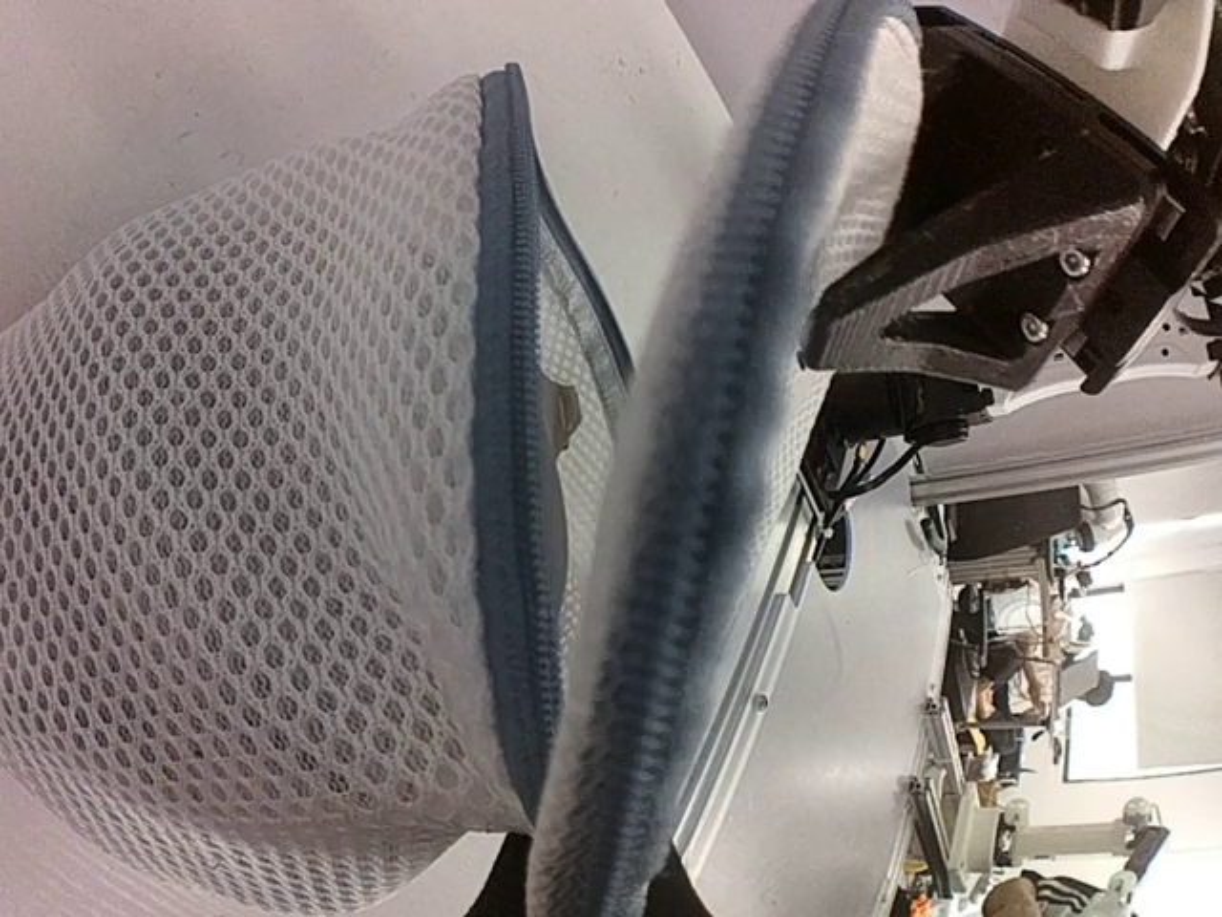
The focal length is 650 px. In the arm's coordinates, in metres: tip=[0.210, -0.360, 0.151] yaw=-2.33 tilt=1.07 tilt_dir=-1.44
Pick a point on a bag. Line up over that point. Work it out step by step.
Bag: at (298, 730)
Spot straight below the gripper: (260, 700)
Gap right in the picture ≈ -0.028 m (as if seen from straight overhead; perspective puts the point's pixel right of the landing spot)
Gap up in the picture ≈ 0.005 m (as if seen from straight overhead; perspective puts the point's pixel below the landing spot)
Picture right, in the arm's axes = (cos(yaw), sin(yaw)) = (cos(-2.33), sin(-2.33)) = (-0.688, -0.725)
Picture up, in the arm's axes = (-sin(yaw), cos(yaw)) = (0.725, -0.688)
Move = gap right * picture right + gap up * picture up = -0.028 * (-0.688, -0.725) + 0.005 * (0.725, -0.688) = (0.023, 0.017) m
Goal = tip + move = (0.210, -0.360) + (0.023, 0.017) = (0.233, -0.343) m
Length of the move = sqrt(0.023^2 + 0.017^2) = 0.029 m
Already lined up (within 0.02 m)? 0.029 >= 0.02, so no
